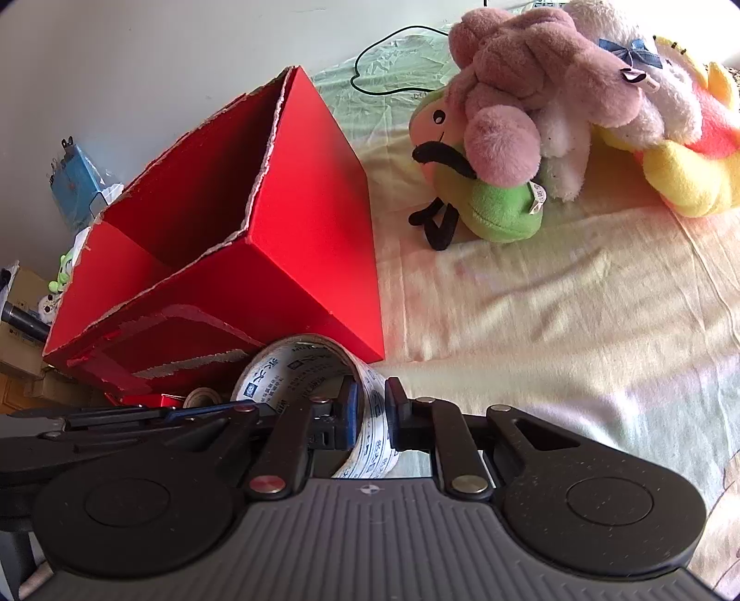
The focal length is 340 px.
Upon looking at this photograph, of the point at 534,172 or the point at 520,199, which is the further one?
the point at 520,199

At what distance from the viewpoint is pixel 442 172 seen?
0.651 ft

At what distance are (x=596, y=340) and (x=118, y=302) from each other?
43.9 centimetres

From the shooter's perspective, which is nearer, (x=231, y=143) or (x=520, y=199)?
(x=520, y=199)

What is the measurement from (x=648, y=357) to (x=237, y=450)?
19.7 centimetres

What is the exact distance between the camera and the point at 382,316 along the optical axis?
232 mm

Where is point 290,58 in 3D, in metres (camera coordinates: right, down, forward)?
(-0.153, -0.455, 0.525)

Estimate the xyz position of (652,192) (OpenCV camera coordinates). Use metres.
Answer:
(0.205, -0.078, 0.181)

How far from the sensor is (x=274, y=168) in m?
0.15

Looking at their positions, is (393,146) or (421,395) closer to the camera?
(421,395)

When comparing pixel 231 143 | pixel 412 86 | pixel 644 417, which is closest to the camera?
pixel 644 417

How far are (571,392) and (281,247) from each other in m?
0.16

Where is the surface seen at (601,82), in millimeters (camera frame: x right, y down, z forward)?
(97, -91, 100)

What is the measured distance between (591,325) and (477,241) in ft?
0.32

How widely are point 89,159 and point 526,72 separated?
1015mm

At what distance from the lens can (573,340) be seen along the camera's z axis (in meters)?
0.17

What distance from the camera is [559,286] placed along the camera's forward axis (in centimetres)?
18.7

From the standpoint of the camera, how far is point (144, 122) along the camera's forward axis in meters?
0.60

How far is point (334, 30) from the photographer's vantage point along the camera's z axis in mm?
478

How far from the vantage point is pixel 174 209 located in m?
0.32

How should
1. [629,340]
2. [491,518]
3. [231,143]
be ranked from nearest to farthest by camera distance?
[491,518] → [629,340] → [231,143]

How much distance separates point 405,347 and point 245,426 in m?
0.14

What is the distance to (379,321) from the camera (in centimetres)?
22.6
